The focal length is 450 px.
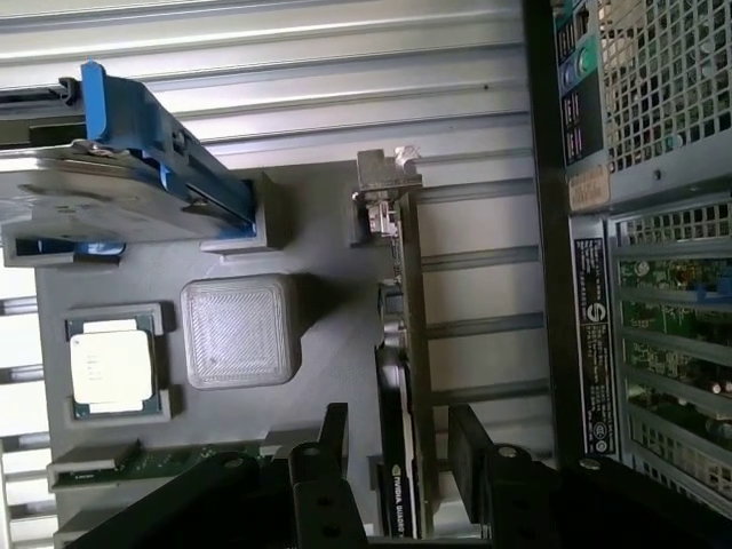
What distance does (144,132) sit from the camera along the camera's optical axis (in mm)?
104

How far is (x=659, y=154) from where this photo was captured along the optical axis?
167 mm

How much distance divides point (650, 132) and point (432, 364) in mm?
156

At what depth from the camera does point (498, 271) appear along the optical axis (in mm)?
261

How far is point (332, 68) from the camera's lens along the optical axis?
259mm

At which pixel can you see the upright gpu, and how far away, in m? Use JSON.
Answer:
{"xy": [408, 332], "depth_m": 0.177}

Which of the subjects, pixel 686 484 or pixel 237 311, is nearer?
pixel 237 311

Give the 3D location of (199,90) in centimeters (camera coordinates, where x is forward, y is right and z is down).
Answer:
(25.9, -9.6, -11.0)

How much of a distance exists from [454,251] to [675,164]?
12.0 centimetres

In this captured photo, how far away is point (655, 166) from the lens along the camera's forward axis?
6.69 inches

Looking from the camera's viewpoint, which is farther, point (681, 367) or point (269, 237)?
point (681, 367)

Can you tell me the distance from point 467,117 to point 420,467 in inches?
7.50

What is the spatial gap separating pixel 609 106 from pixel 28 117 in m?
0.213

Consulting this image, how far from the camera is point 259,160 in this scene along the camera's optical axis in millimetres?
260

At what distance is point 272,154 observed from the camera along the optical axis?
0.260m

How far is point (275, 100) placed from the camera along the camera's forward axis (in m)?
0.260

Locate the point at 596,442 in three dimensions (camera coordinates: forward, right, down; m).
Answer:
(0.244, 0.127, 0.089)

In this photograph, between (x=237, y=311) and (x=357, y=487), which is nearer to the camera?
(x=237, y=311)
